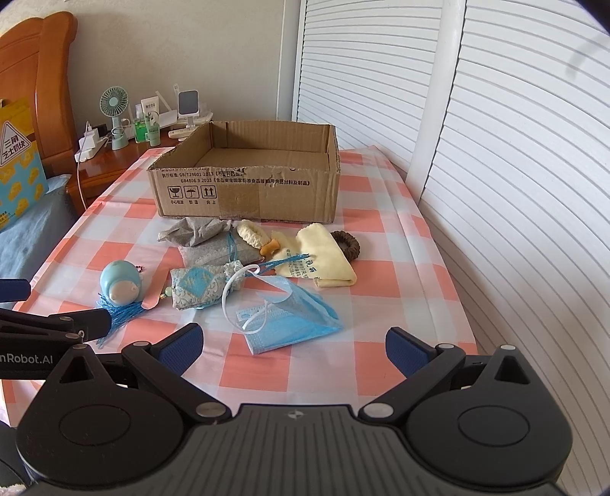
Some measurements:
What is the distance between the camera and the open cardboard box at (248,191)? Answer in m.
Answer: Around 0.347m.
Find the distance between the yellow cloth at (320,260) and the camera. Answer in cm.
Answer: The camera is 31.1cm from the yellow cloth at (320,260).
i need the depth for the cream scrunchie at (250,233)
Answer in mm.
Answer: 320mm, roughly.
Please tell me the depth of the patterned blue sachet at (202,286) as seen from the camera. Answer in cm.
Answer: Somewhere near 26.6cm.
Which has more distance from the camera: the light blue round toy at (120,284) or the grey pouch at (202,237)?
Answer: The grey pouch is the more distant one.
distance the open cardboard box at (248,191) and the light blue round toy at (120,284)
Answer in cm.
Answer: Roughly 19.0cm.
